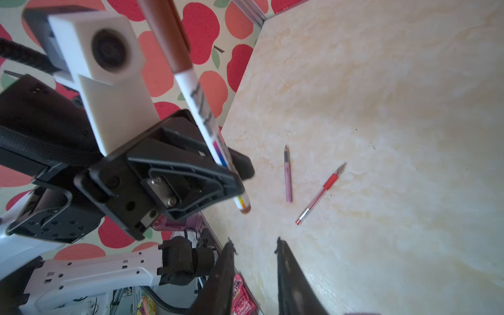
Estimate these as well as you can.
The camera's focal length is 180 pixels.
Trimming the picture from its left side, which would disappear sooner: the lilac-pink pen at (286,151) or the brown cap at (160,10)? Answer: The brown cap
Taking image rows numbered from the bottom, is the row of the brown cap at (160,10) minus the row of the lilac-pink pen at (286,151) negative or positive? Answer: Positive
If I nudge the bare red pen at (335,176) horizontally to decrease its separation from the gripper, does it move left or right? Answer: Left
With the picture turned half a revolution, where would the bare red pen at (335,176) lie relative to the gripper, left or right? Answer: Left
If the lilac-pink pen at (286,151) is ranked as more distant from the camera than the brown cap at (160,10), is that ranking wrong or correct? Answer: Correct
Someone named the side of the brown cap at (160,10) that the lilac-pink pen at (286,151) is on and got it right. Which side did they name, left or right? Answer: Right
